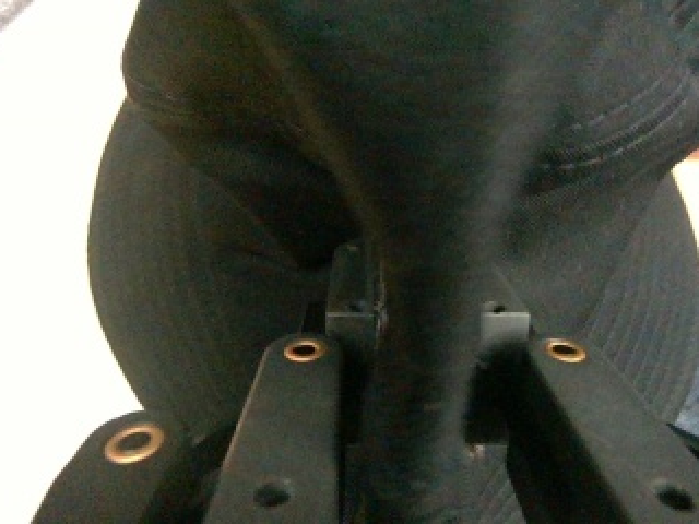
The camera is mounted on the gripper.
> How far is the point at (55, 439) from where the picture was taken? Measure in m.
The point at (55, 439) sits about 0.351 meters away.
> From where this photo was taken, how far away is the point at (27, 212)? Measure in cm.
Its depth is about 40.2 centimeters.
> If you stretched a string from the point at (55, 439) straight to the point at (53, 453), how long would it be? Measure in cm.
0.9 centimeters or so.
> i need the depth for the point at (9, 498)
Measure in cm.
The depth is 33.9 centimeters.
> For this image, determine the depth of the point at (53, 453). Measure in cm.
About 34.9 centimeters from the camera.
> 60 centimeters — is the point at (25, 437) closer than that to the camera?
Yes.
